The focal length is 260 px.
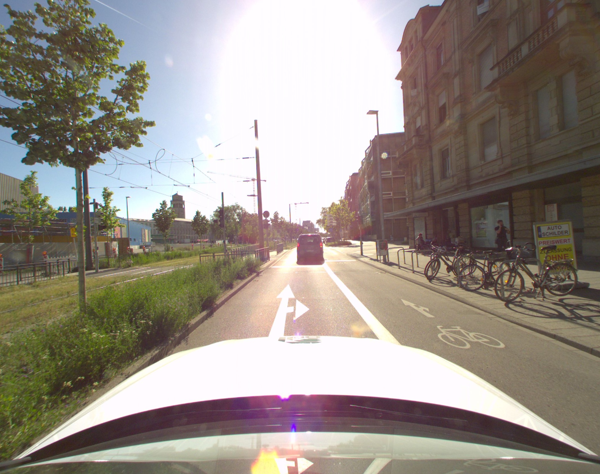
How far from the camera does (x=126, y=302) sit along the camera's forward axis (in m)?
4.23

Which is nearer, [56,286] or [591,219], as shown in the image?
[591,219]

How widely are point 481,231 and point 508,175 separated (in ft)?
11.5

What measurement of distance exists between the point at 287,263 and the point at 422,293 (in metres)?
9.39

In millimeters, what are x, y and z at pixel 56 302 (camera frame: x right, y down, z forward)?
(-7096, 1880, 7389)

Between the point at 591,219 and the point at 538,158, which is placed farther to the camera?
the point at 538,158

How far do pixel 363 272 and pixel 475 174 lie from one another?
10.5 m

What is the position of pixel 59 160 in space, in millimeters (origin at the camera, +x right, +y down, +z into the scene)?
(-4055, -1263, 4292)

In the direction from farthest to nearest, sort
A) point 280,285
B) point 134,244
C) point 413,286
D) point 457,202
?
point 134,244 → point 457,202 → point 280,285 → point 413,286

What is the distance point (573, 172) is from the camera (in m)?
9.00

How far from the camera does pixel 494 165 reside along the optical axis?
566 inches

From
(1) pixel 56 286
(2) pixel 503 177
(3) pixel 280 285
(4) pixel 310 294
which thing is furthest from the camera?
(2) pixel 503 177

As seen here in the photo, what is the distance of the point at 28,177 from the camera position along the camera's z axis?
71.0 ft

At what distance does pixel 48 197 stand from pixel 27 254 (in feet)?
21.0

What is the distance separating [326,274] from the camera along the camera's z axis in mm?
10962

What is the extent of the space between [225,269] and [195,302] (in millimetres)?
4546

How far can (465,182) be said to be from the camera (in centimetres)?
1612

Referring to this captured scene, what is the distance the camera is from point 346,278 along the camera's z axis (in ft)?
32.3

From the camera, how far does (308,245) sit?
55.6 ft

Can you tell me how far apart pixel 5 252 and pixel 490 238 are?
1477 inches

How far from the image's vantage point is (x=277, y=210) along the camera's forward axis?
122 ft

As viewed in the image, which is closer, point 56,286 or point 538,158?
point 56,286

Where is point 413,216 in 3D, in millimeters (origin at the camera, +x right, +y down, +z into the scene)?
(9016, -1554, 20663)
